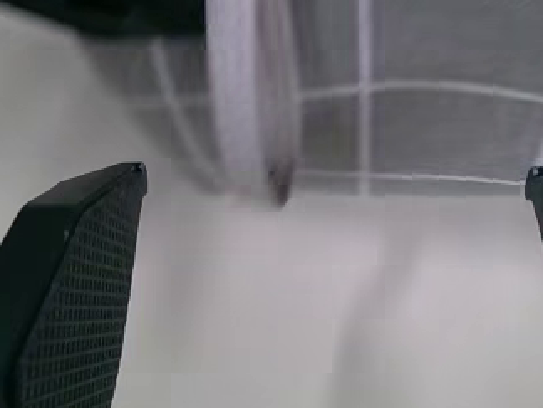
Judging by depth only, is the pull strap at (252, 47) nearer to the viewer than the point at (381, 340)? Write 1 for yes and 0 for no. 1
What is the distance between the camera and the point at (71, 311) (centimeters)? 7.1 cm
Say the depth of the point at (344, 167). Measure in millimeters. 177 mm
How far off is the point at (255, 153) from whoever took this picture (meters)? 0.123 m
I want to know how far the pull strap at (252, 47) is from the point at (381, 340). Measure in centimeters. 11.9 cm
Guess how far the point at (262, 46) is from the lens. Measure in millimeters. 113 mm
